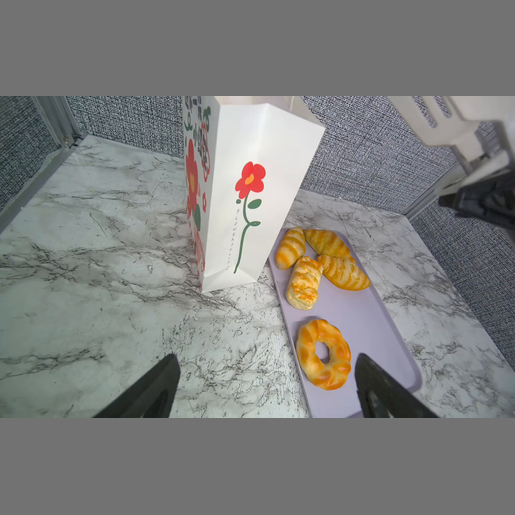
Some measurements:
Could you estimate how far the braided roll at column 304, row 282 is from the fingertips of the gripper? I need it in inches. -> 10.6
